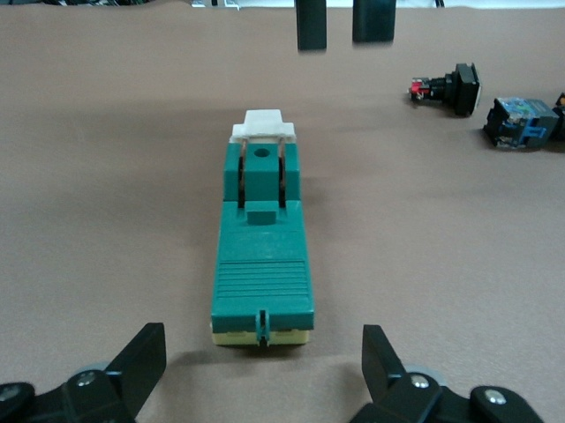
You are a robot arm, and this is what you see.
Prompt: 3 centimeters wide hole, the load switch pass or not
Response: no

Prompt: How far back from the lens is the load switch in centimetres? Use a full sentence.
Response: The camera sees the load switch at a depth of 15.9 centimeters.

